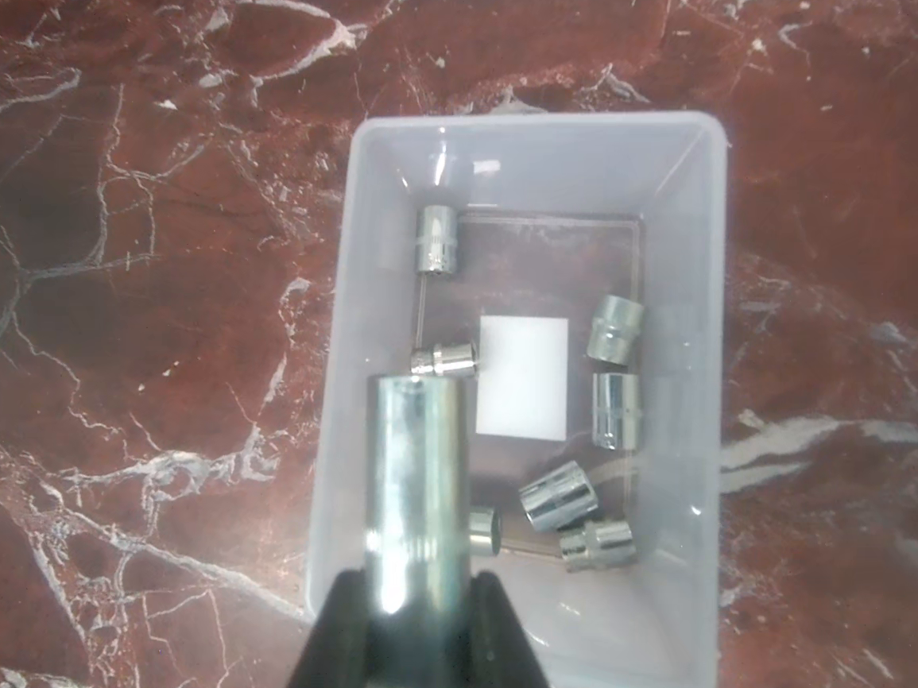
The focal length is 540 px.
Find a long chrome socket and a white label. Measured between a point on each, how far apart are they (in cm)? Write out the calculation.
Long chrome socket: at (417, 474), depth ≈ 8.1 cm
White label: at (520, 376), depth ≈ 22.0 cm
Difference in the image plane ≈ 4.5 cm
Depth difference = 22.0 - 8.1 = 13.9 cm
Straight-line distance = √(difference in the image plane² + depth difference²) = √(4.5² + 13.9²) = 14.6 cm
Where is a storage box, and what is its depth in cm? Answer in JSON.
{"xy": [338, 318], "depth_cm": 16.5}
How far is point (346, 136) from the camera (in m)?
0.26
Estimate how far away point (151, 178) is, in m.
0.28
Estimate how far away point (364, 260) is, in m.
0.18
